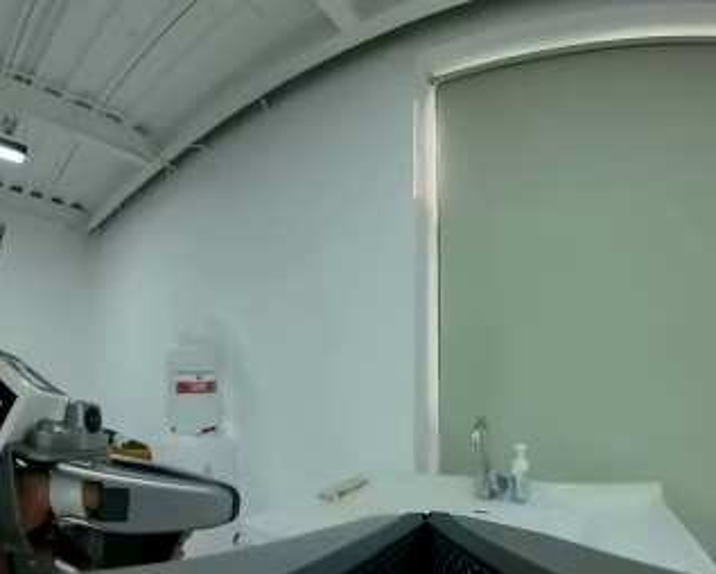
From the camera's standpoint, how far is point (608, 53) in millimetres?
1096

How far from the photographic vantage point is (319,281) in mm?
1431

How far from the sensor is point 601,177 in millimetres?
1022

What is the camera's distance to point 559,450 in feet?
2.91

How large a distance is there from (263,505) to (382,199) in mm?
1434

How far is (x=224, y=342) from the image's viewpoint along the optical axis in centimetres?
171.9

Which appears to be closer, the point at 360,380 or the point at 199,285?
the point at 360,380

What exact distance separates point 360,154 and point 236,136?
1.14 m

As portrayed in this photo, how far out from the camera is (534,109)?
1.23 m

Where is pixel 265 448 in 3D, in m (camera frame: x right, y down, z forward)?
(-0.440, 0.704, 1.431)

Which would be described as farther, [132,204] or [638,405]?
[132,204]

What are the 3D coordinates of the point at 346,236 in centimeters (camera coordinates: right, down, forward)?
(-4.7, -20.4, 140.1)

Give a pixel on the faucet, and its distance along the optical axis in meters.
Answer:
(482, 455), 0.837 meters

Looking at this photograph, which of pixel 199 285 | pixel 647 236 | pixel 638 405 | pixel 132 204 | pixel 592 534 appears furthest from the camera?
pixel 132 204

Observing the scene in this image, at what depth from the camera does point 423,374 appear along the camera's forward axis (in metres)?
1.15

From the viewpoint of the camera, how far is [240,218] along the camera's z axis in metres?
1.90

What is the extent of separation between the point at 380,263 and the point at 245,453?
43.28 inches

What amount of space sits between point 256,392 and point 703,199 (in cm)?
195.3
